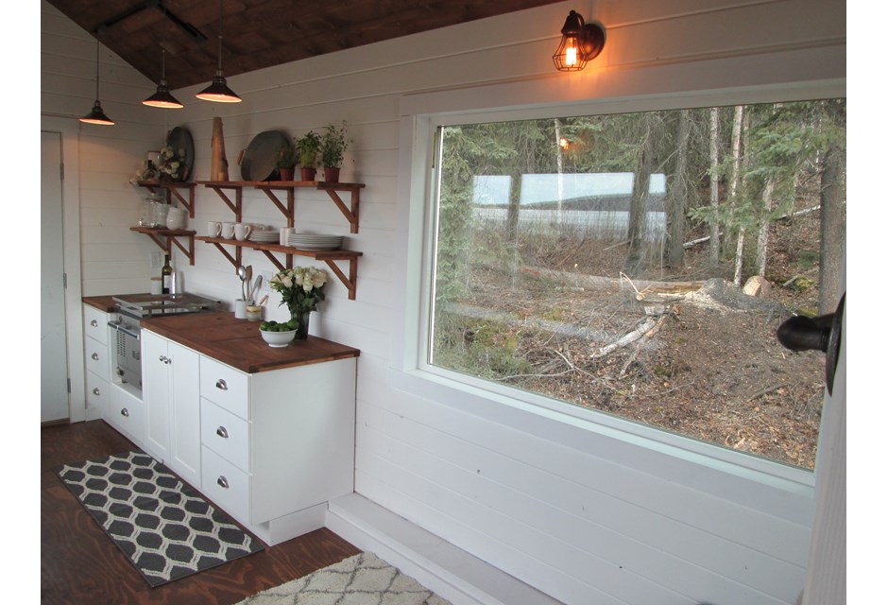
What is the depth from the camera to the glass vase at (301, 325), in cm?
339.1
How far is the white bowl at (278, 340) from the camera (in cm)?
320.3
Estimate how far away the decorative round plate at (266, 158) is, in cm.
377.3
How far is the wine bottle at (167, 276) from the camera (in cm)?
483.6
